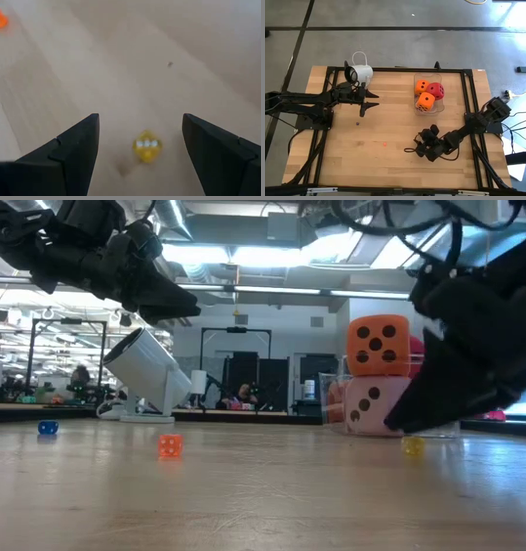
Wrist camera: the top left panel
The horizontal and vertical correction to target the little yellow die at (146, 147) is 2 mm right and 19 mm down.
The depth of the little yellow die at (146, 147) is 117 mm.
